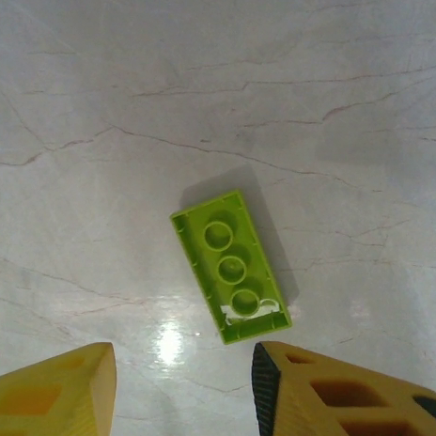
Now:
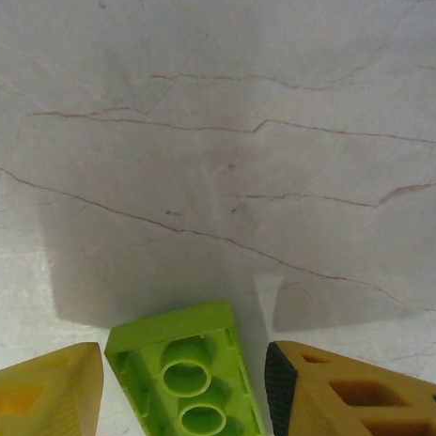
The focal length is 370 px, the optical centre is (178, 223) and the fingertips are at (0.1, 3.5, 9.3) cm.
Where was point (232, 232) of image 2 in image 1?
[239, 149]
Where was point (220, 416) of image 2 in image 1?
[243, 269]
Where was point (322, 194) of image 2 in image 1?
[287, 120]
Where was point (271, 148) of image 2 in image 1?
[253, 97]
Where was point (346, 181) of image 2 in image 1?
[299, 110]
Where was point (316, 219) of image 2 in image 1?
[286, 135]
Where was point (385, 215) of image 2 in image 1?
[328, 127]
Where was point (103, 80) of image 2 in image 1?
[164, 74]
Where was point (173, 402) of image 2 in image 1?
[212, 256]
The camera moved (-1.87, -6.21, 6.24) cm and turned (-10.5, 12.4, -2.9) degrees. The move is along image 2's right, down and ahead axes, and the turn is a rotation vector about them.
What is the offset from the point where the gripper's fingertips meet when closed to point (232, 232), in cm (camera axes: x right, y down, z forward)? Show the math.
Same point in image 1: (239, 149)
Lens distortion: small
Without the rotation = (239, 149) rotated by (10.5, -12.4, 2.9) degrees = (165, 78)
Disparity in y = 78 − 232 = -154 px
Pixels from centre = 78 − 223 = -145 px
Depth = (focal length × move down − pixels from centre × move ahead) ÷ disparity = (370 × (-6.21) − (-145) × 6.24) ÷ (-154) = (-2297.7 − (-904.8)) ÷ (-154) = -1392.9 ÷ (-154) = 9.0 cm
Right of the camera = (x − centre x) × depth ÷ focal length = (232 − 178) × 9.0 ÷ 370 = 1.3 cm
Down from the camera = (y − centre y) × depth ÷ focal length = (232 − 223) × 9.0 ÷ 370 = 0.2 cm
Offset = (right, down, depth) − fingertips = (1.3, 0.2, 9.0) − (0.1, 3.5, 9.3) = (1.2, -3.3, -0.3) cm
Between the fingers? no
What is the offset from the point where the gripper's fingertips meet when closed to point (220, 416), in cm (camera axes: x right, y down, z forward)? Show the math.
Same point in image 1: (243, 269)
Lens distortion: small
Without the rotation = (243, 269) rotated by (10.5, -12.4, 2.9) degrees = (161, 202)
Disparity in y = 202 − 416 = -214 px
Pixels from centre = 202 − 223 = -21 px
Depth = (focal length × move down − pixels from centre × move ahead) ÷ disparity = (370 × (-6.21) − (-21) × 6.24) ÷ (-214) = (-2297.7 − (-131.04)) ÷ (-214) = -2166.66 ÷ (-214) = 10.1 cm
Right of the camera = (x − centre x) × depth ÷ focal length = (220 − 178) × 10.1 ÷ 370 = 1.1 cm
Down from the camera = (y − centre y) × depth ÷ focal length = (416 − 223) × 10.1 ÷ 370 = 5.3 cm
Offset = (right, down, depth) − fingertips = (1.1, 5.3, 10.1) − (0.1, 3.5, 9.3) = (1.0, 1.8, 0.8) cm
Between the fingers? no
